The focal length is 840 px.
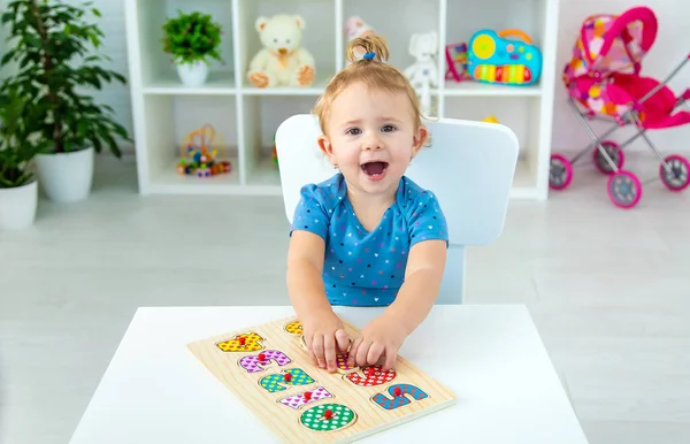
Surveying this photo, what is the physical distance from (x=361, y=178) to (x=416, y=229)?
0.33 ft

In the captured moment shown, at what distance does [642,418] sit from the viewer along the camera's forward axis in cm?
177

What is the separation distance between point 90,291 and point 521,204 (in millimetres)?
1617

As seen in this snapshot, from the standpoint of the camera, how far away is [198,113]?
3760mm

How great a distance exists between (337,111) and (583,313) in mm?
1372

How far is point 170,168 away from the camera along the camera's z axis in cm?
357

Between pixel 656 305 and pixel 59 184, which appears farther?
pixel 59 184

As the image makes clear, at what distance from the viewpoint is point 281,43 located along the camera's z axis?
324 cm

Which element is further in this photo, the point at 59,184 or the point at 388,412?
the point at 59,184

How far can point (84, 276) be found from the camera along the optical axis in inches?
99.3

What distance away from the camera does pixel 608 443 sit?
1.68 m

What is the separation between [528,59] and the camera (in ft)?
10.5

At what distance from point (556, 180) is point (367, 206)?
7.51ft

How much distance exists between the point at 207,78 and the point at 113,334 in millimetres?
1584

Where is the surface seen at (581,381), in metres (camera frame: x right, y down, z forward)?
(0.54, 0.36, 1.91)

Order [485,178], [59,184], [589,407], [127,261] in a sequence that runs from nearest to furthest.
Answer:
[485,178] < [589,407] < [127,261] < [59,184]

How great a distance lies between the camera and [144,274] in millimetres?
2539

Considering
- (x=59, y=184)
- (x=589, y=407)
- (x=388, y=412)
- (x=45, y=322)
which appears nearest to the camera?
(x=388, y=412)

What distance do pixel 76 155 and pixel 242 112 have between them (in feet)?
2.12

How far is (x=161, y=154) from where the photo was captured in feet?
11.6

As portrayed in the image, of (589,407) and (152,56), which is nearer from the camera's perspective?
(589,407)

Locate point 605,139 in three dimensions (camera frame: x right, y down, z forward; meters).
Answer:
(1.12, -0.35, 3.60)

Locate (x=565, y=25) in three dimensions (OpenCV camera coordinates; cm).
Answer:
(93, -83, 353)
